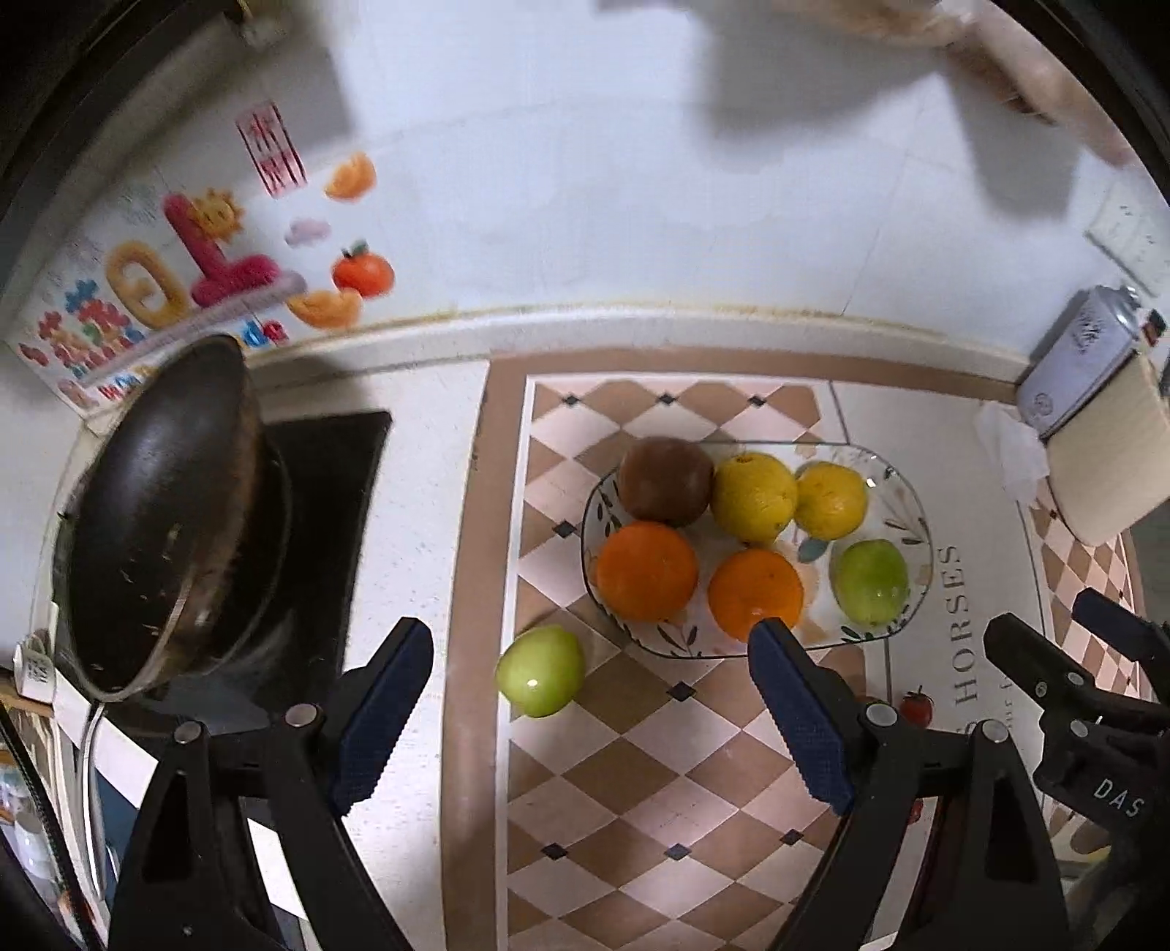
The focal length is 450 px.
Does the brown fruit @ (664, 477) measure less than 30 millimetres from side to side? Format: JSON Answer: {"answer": false}
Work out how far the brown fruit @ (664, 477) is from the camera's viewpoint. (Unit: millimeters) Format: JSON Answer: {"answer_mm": 268}
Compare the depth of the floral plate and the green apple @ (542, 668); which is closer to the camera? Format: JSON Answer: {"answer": "green apple"}
